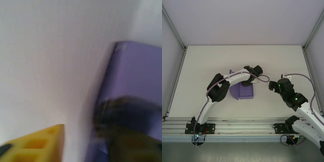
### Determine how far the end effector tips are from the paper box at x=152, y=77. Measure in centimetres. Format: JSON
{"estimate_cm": 5.8}

